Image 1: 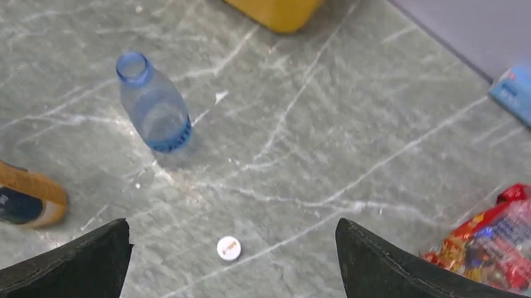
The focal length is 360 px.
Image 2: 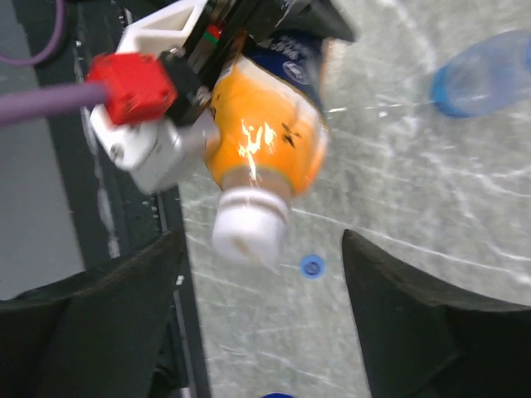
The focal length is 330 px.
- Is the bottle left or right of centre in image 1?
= left
